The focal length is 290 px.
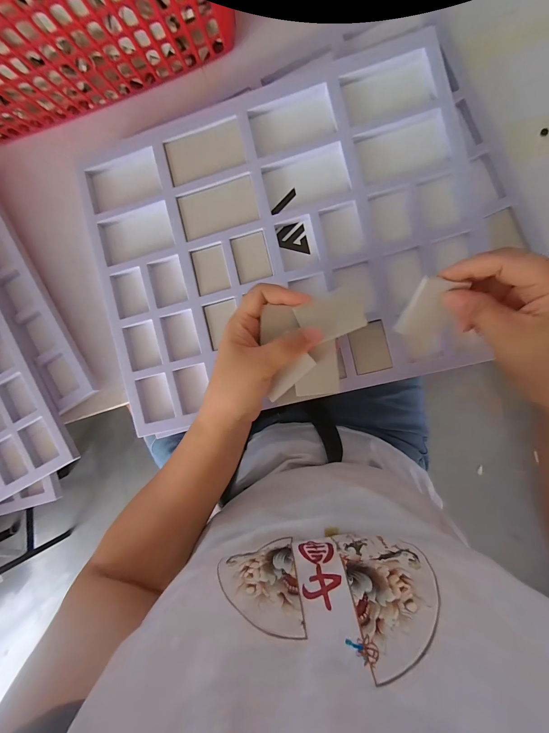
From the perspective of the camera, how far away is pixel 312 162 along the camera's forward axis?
329mm

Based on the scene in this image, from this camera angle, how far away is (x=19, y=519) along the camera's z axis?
1309 millimetres

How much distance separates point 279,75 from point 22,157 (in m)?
0.36

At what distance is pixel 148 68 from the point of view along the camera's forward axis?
353 mm

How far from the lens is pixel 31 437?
0.38 meters

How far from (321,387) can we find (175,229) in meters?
0.25

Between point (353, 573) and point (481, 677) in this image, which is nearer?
point (481, 677)

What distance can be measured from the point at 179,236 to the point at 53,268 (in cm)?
19.9

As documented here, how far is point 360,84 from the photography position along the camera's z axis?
0.32 m

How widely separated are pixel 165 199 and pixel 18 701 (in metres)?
0.44

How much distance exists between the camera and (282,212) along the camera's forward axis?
336 millimetres

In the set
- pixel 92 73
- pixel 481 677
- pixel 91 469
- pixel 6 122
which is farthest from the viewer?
pixel 91 469

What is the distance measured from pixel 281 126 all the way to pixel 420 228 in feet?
0.63

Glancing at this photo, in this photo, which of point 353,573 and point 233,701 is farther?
point 353,573

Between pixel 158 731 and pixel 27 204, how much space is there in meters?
0.57

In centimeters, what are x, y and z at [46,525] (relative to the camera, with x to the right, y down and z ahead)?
(-91.8, 64.0, 118.6)

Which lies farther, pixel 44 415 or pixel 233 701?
pixel 44 415

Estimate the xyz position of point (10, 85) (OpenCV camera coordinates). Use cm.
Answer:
(-29.2, -31.0, 32.5)

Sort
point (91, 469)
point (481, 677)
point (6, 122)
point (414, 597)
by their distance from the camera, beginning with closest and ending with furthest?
point (481, 677)
point (414, 597)
point (6, 122)
point (91, 469)

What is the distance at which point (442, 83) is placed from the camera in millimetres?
309

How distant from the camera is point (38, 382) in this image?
378 millimetres

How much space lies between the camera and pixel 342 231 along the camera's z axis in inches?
12.69

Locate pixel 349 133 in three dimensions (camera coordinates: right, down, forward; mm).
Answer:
(81, -251, 317)
